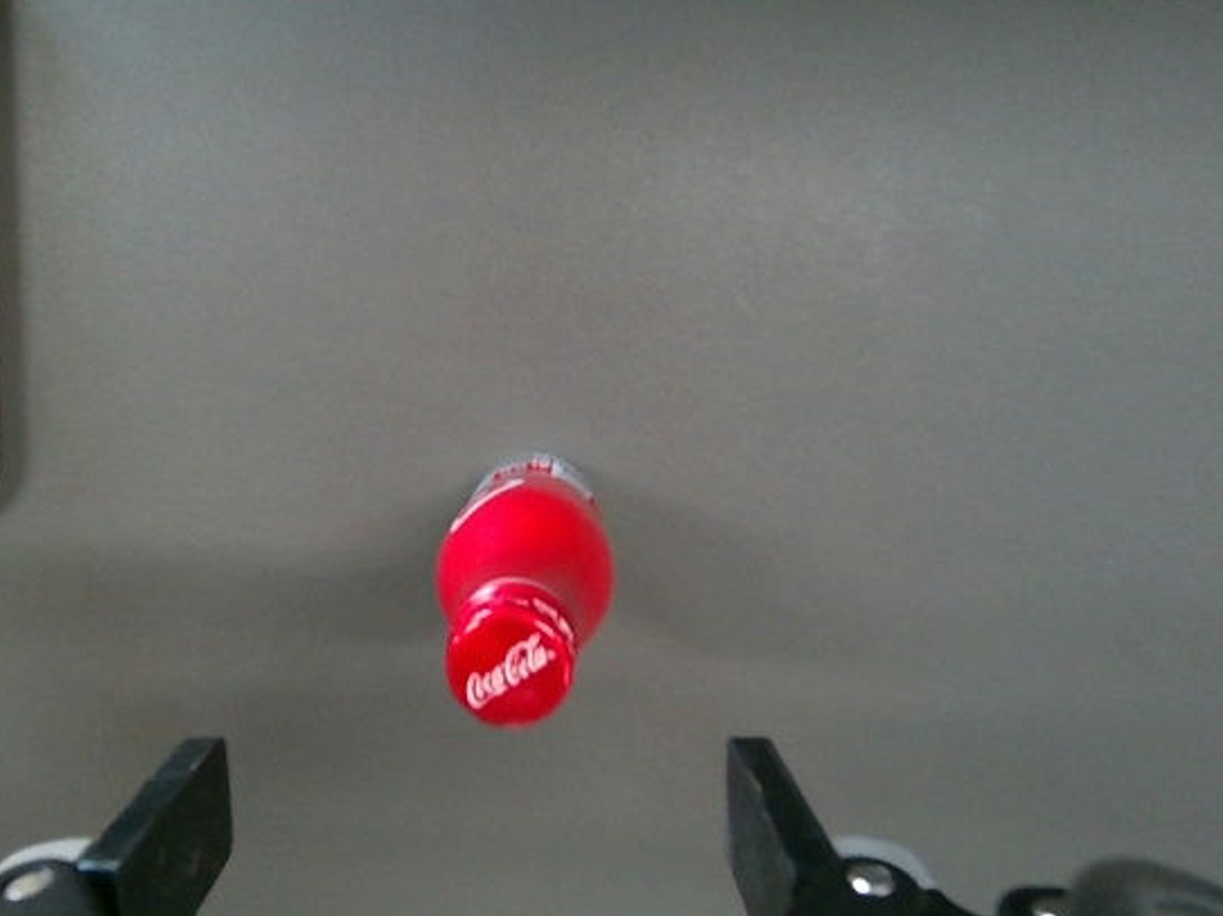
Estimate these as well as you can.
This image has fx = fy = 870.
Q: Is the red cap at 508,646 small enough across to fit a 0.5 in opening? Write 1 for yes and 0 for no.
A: 0
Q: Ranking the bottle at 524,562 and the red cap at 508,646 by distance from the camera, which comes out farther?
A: the bottle
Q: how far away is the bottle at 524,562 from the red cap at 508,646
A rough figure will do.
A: 4 cm
